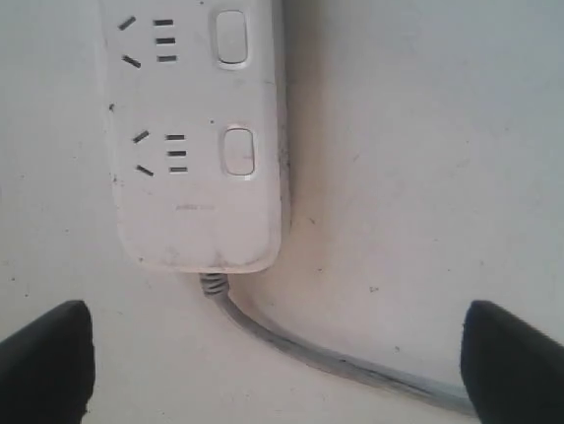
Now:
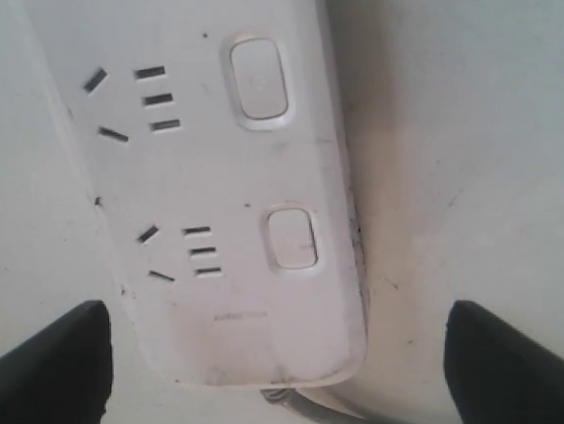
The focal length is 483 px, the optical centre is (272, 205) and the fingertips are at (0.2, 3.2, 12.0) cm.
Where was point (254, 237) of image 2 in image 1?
[214, 146]
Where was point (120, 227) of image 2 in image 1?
[123, 127]
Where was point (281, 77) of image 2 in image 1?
[245, 36]
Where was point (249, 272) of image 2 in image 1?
[206, 173]
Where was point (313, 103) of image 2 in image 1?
[263, 58]
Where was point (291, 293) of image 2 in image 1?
[233, 192]
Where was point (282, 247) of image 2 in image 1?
[232, 157]
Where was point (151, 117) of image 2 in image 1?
[158, 52]
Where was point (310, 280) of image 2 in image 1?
[248, 184]
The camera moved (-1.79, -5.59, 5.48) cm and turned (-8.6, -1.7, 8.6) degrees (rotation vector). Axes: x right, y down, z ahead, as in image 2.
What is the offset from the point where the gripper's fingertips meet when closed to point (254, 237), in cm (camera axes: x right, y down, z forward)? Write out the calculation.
Match in image 1: (214, 146)
Lens distortion: small
With the camera's turn undone = (214, 146) rotated by (8.6, 1.7, -8.6) degrees = (213, 80)
Disparity in y = 80 - 237 = -157 px
Pixels from centre = 80 - 205 = -125 px
Depth = (focal length * move down - pixels from centre * move ahead) / disparity = (483 * (-5.59) - (-125) * 5.48) / (-157) = (-2699.97 - (-685)) / (-157) = -2014.97 / (-157) = 12.8 cm
Right of the camera = (x - centre x) * depth / focal length = (254 - 272) * 12.8 / 483 = -0.5 cm
Down from the camera = (y - centre y) * depth / focal length = (237 - 205) * 12.8 / 483 = 0.8 cm
Offset = (right, down, depth) - fingertips = (-0.5, 0.8, 12.8) - (0.2, 3.2, 12.0) = (-0.7, -2.4, 0.8) cm
Between the fingers? no
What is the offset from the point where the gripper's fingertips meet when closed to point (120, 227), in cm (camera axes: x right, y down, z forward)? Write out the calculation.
Match in image 1: (123, 127)
Lens distortion: small
With the camera's turn undone = (123, 127) rotated by (8.6, 1.7, -8.6) degrees = (118, 75)
Disparity in y = 75 - 227 = -152 px
Pixels from centre = 75 - 205 = -130 px
Depth = (focal length * move down - pixels from centre * move ahead) / disparity = (483 * (-5.59) - (-130) * 5.48) / (-152) = (-2699.97 - (-712.4)) / (-152) = -1987.57 / (-152) = 13.1 cm
Right of the camera = (x - centre x) * depth / focal length = (120 - 272) * 13.1 / 483 = -4.1 cm
Down from the camera = (y - centre y) * depth / focal length = (227 - 205) * 13.1 / 483 = 0.6 cm
Offset = (right, down, depth) - fingertips = (-4.1, 0.6, 13.1) - (0.2, 3.2, 12.0) = (-4.3, -2.6, 1.1) cm
Between the fingers? no
